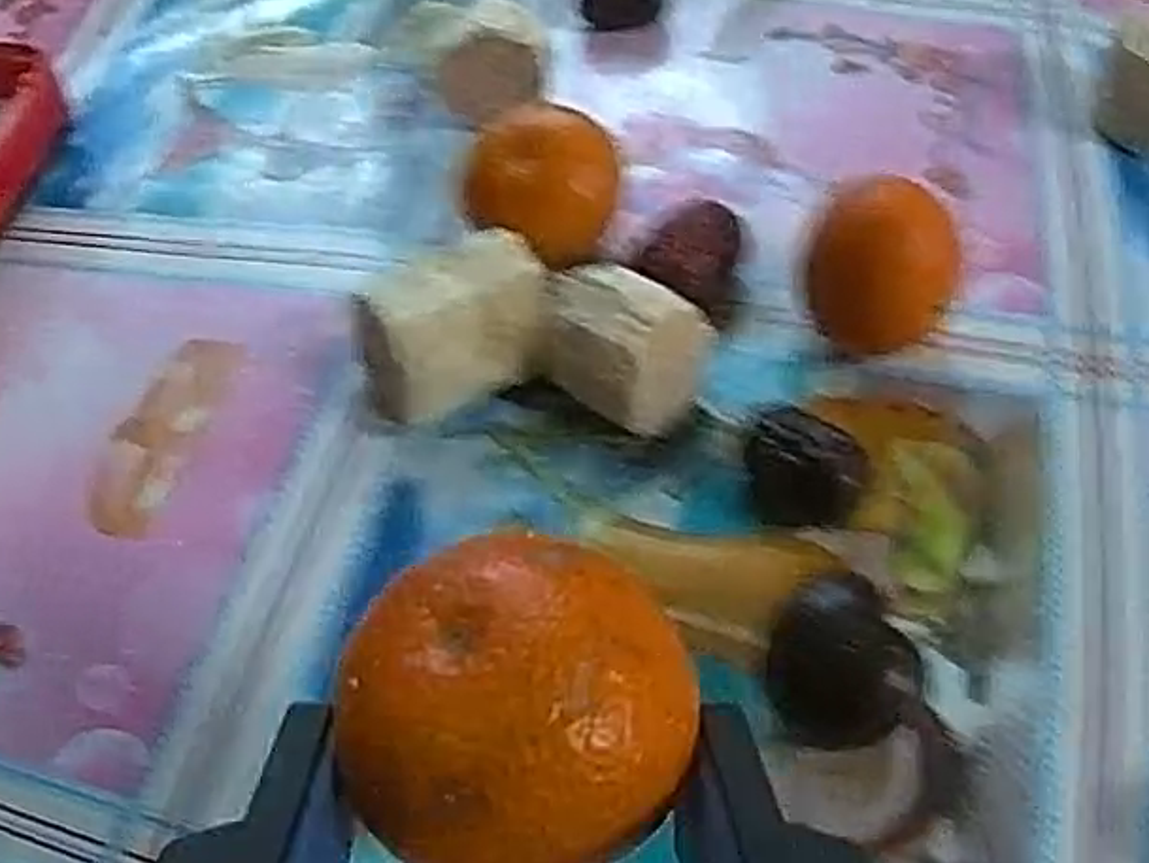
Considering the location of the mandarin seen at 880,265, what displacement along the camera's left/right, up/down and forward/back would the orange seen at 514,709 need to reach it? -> Right 6.7 cm / up 5.7 cm / forward 9.7 cm
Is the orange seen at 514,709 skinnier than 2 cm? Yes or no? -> No
